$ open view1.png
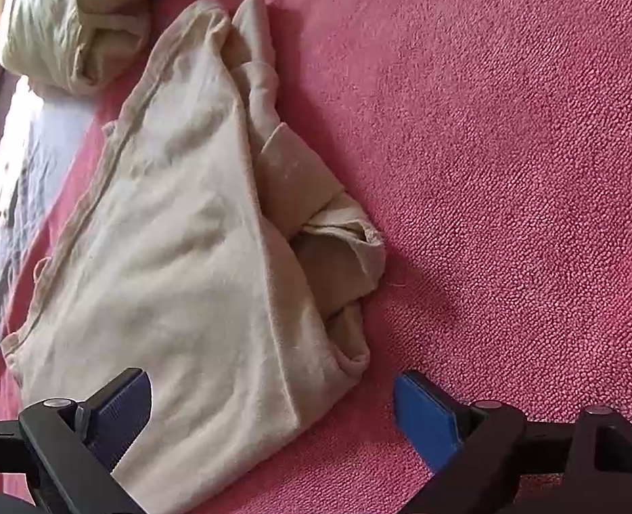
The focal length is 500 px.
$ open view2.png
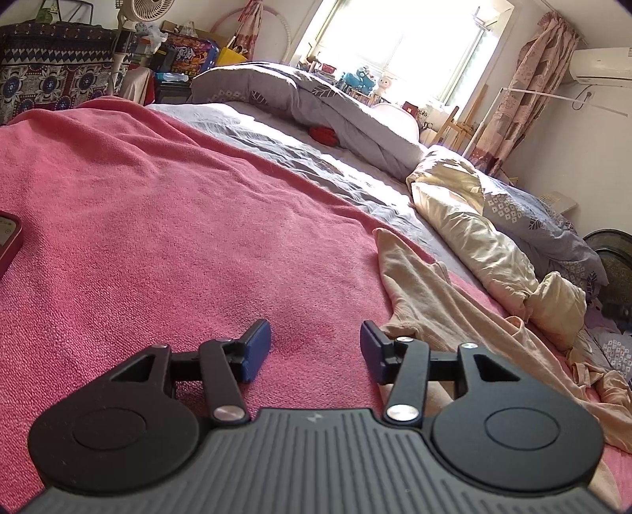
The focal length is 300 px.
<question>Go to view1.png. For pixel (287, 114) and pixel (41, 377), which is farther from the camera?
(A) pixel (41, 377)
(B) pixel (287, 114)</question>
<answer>A</answer>
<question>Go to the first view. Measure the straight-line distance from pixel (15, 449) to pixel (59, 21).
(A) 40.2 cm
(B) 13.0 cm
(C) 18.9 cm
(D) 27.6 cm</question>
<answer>A</answer>
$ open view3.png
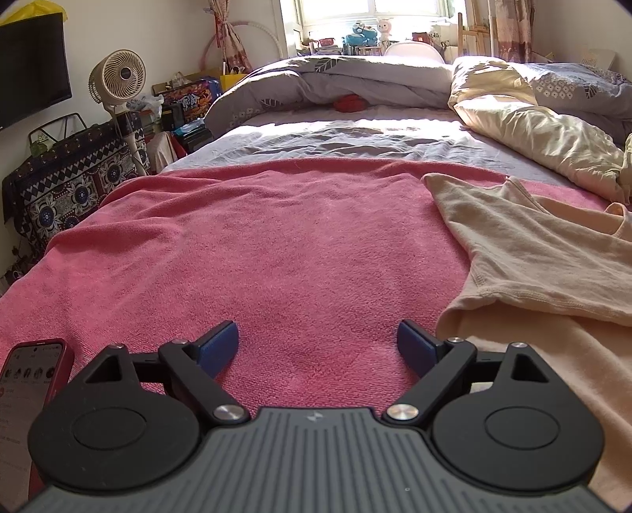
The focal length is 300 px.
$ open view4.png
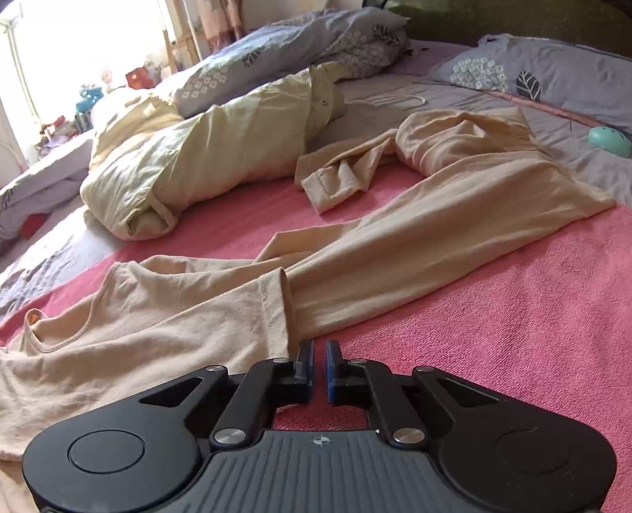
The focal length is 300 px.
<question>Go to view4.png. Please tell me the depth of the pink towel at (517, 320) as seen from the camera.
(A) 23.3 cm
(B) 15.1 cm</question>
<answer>B</answer>
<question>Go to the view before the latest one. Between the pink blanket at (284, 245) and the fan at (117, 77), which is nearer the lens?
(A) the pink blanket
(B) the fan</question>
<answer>A</answer>
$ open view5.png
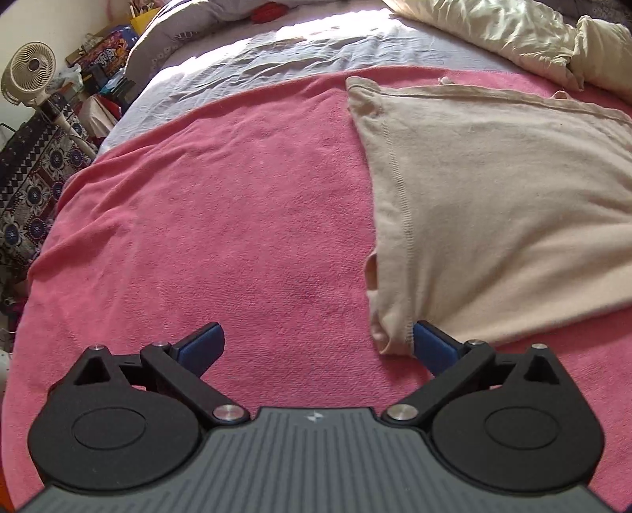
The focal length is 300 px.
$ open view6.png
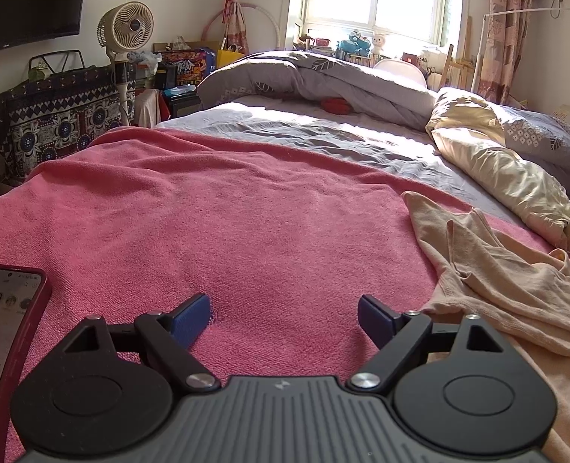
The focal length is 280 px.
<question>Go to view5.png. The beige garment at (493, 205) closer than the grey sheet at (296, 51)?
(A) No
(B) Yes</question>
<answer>B</answer>
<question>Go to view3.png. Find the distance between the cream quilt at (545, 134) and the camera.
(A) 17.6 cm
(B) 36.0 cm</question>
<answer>B</answer>
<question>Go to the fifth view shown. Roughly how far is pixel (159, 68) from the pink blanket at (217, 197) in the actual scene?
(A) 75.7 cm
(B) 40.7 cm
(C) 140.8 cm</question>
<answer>A</answer>
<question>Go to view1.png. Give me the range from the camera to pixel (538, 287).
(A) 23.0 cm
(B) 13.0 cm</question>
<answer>B</answer>
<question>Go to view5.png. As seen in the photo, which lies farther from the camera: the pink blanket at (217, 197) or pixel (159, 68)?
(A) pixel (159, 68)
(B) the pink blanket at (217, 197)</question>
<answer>A</answer>
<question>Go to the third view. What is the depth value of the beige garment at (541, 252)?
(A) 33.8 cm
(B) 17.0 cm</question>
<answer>B</answer>
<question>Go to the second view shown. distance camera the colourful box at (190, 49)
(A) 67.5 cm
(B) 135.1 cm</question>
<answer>B</answer>
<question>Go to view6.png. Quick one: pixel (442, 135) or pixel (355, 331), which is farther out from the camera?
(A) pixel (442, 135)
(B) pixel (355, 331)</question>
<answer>A</answer>
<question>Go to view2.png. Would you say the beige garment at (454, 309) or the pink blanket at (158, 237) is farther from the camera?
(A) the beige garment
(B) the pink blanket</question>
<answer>A</answer>
